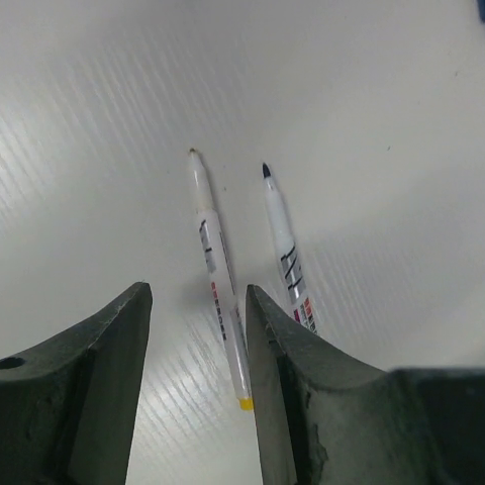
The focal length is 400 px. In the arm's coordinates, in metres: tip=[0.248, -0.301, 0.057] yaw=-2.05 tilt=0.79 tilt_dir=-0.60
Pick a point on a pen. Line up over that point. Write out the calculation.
Pen: pixel (222, 292)
Going straight down, the gripper lands at: (208, 277)
Gap right in the picture ≈ 0.006 m
Gap up in the picture ≈ -0.008 m
Picture right, in the arm's axes = (cos(yaw), sin(yaw)) = (cos(-2.05), sin(-2.05)) = (-0.461, -0.887)
Picture up, in the arm's axes = (-sin(yaw), cos(yaw)) = (0.887, -0.461)
Move = gap right × picture right + gap up × picture up = 0.006 × (-0.461, -0.887) + (-0.008) × (0.887, -0.461) = (-0.010, -0.002) m
New position = tip + move = (0.248, -0.301) + (-0.010, -0.002) = (0.238, -0.303) m
Length of the move = √((-0.010)² + (-0.002)²) = 0.010 m
Lined up before the move (within 0.02 m)? 0.010 < 0.02, so yes
